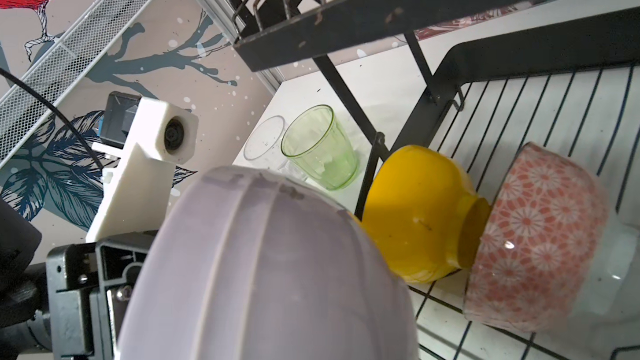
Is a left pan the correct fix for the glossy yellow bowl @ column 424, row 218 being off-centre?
No

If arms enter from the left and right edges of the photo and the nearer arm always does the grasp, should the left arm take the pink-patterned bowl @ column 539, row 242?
No

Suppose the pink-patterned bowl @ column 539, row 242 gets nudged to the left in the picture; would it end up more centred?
Yes

